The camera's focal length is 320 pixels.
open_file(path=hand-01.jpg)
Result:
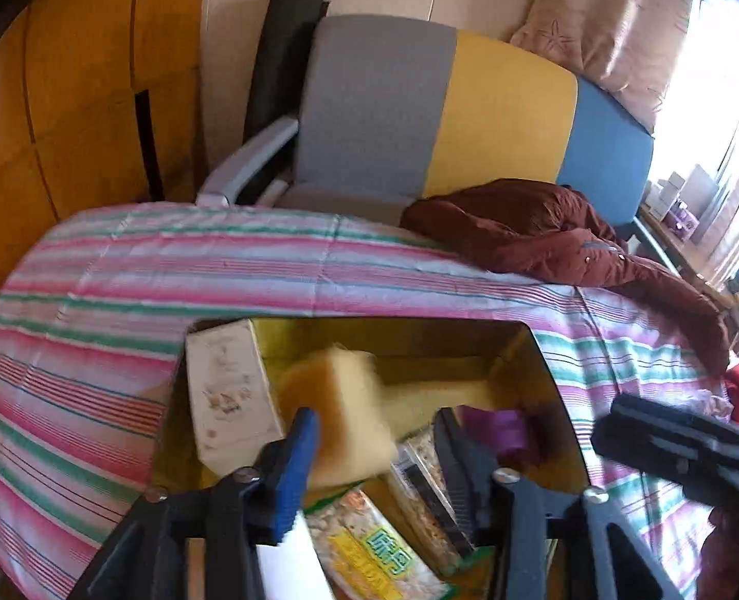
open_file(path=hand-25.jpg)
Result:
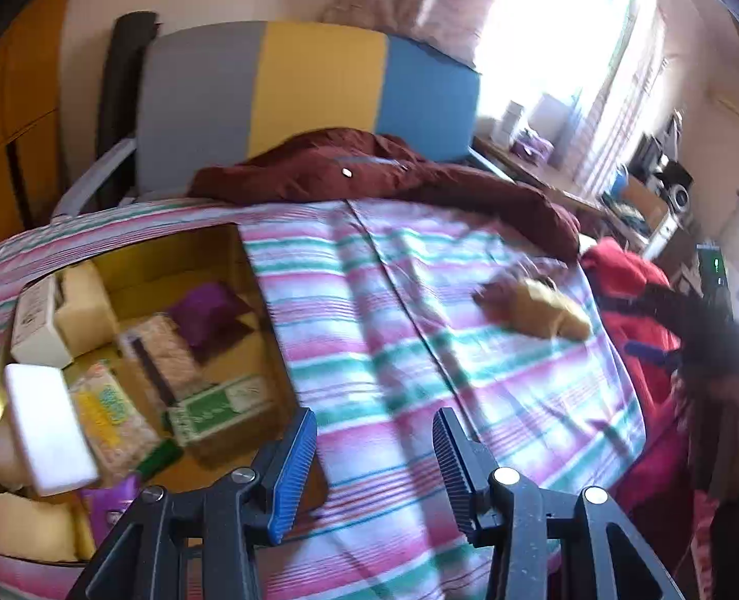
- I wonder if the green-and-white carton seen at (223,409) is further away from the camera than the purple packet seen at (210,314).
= No.
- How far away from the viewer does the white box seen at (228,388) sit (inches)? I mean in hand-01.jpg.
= 6.9
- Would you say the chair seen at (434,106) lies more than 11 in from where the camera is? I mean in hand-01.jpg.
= Yes.
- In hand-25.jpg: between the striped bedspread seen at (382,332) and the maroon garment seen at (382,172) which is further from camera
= maroon garment
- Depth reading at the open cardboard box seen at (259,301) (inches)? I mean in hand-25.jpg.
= 9.4
